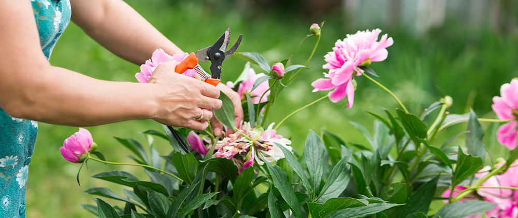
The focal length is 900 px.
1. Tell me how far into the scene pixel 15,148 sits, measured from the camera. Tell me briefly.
Roughly 1.4 meters.
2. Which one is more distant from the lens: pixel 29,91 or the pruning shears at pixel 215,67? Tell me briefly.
Farther: the pruning shears at pixel 215,67
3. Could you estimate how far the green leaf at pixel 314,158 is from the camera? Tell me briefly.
Somewhere near 1.4 meters.
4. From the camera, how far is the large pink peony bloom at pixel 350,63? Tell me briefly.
Roughly 1.4 meters.
